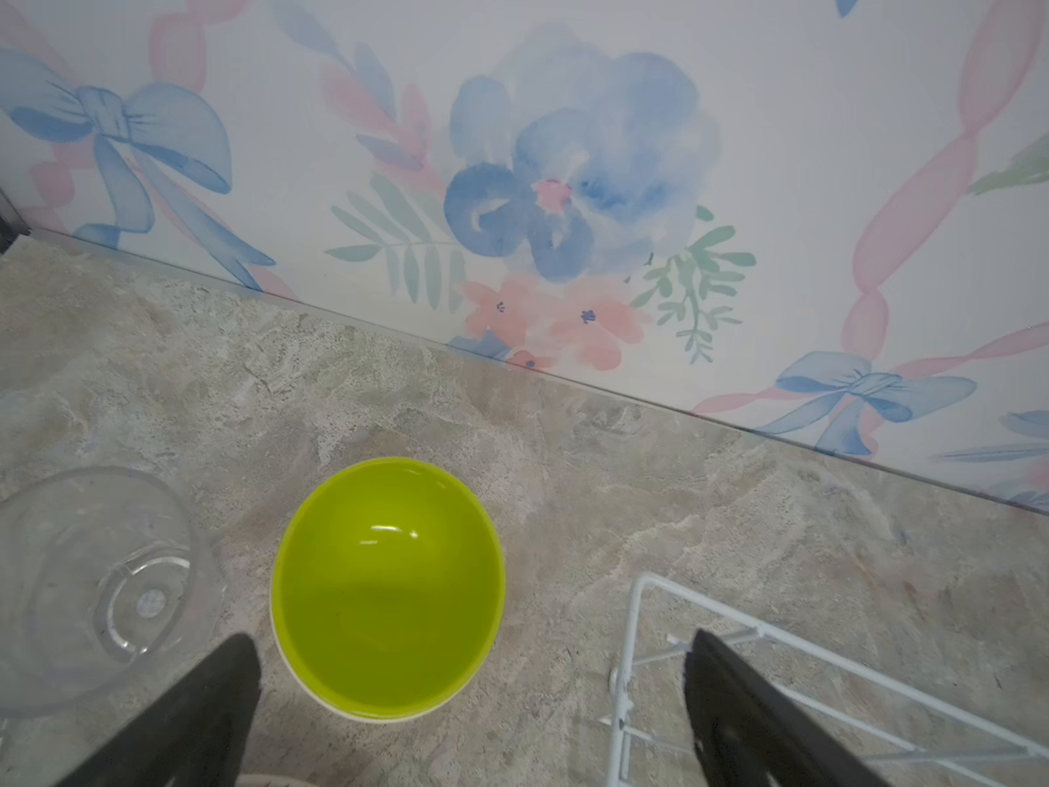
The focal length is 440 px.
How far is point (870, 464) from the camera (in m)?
0.439
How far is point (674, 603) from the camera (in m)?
0.313
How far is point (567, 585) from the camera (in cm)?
30.1
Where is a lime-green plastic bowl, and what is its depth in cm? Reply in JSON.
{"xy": [388, 569], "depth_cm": 26.0}
